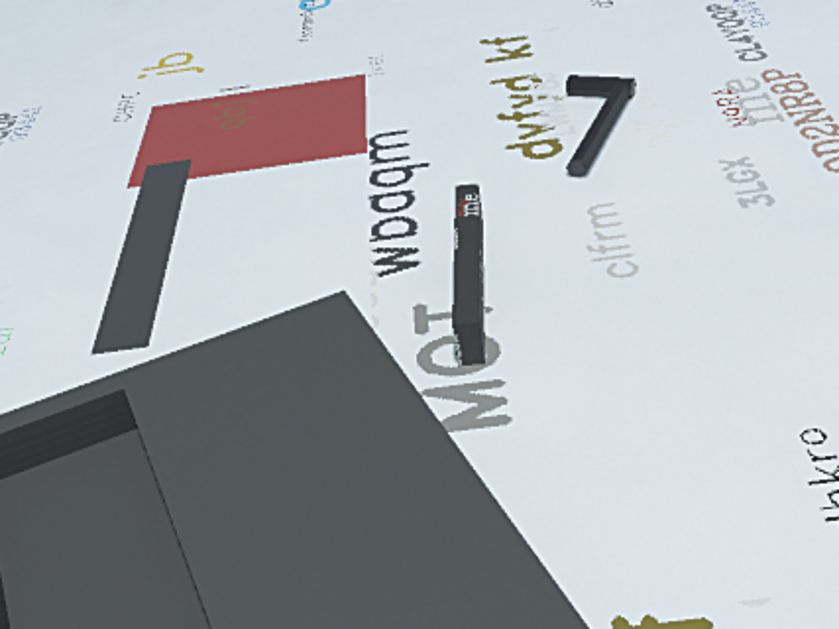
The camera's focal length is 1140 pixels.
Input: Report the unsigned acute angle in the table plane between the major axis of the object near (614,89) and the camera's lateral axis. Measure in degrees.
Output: 67°
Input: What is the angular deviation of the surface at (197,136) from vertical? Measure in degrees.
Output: 90°
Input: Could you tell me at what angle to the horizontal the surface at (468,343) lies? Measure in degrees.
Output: 90°
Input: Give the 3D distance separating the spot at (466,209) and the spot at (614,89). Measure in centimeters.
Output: 11.0 centimeters
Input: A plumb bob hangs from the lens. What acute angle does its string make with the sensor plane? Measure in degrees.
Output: 36°
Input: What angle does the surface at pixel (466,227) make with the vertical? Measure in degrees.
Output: 90°
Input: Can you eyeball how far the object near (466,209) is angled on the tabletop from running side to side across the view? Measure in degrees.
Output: 88°
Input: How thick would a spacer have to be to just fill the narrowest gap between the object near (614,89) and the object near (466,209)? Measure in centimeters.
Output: 4.0 centimeters
